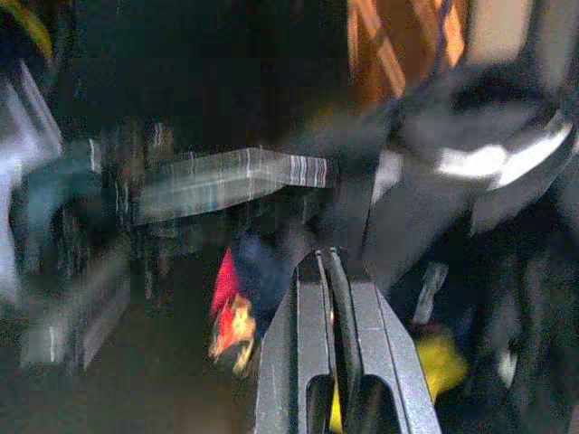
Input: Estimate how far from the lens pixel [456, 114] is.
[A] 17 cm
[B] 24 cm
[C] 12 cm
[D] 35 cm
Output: [B]
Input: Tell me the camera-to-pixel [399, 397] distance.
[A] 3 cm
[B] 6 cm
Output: [B]
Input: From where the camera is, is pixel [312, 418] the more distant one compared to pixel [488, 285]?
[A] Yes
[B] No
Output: [B]
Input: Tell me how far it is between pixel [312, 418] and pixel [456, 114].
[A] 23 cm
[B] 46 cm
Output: [A]
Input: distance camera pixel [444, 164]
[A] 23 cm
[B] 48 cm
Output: [A]
